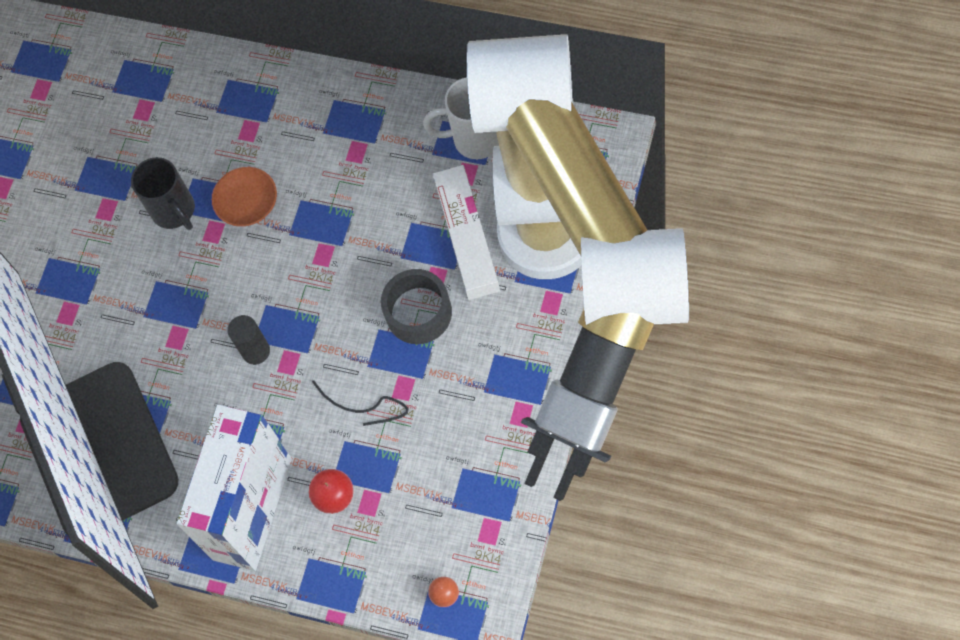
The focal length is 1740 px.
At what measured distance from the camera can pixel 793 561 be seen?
2.99m

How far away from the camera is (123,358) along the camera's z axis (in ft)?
8.07

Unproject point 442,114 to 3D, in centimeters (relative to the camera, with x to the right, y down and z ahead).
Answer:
(-5.3, -28.9, 244.8)

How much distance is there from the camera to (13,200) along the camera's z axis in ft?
8.44

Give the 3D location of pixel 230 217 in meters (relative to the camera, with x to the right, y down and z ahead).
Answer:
(-0.361, -0.148, 2.518)

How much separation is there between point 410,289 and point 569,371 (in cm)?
54.9

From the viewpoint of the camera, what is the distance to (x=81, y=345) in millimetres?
2475

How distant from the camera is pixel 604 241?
192.4cm

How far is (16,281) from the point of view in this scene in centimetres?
238.7

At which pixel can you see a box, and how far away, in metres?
(466, 232), 2.441 metres

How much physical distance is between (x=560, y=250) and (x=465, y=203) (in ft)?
0.51

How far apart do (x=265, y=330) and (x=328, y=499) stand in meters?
0.29

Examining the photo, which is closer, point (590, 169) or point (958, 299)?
point (590, 169)

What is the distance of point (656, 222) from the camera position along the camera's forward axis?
2.85 m

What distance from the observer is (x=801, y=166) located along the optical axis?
326.4cm

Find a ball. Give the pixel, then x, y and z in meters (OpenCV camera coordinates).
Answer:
(443, 591), at (-0.047, 0.351, 2.250)

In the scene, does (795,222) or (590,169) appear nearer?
(590,169)

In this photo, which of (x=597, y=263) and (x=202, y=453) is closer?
(x=597, y=263)

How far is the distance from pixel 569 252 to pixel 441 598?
0.51 m
